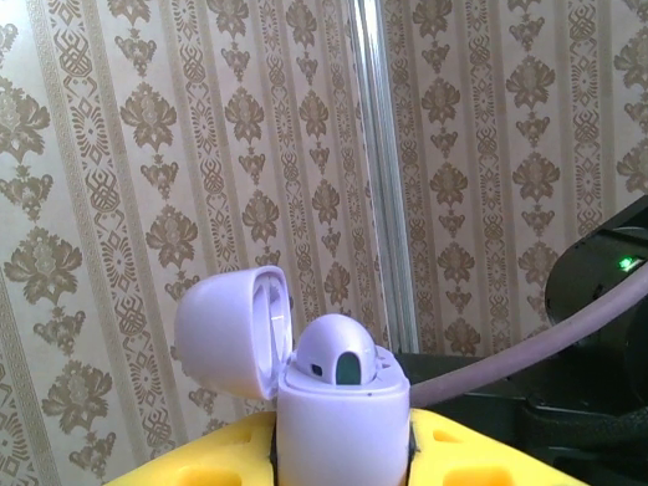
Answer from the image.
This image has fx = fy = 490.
The spot at <250, 37> and the charging case located at <345, 455>: which is further from the camera? the spot at <250, 37>
The spot at <250, 203> and the spot at <131, 357>: which is further from the camera? the spot at <250, 203>
The spot at <118, 59> and the spot at <646, 65>: which is further from the camera? the spot at <646, 65>
The spot at <335, 298> and the spot at <530, 404>: which is further from the camera? the spot at <335, 298>
I need the actual distance from the spot at <131, 357> to the charging case located at <345, 455>, not the on-screen one. around 517 millimeters
Between the spot at <250, 37> and the spot at <335, 298>, what's the distance? around 408 millimeters
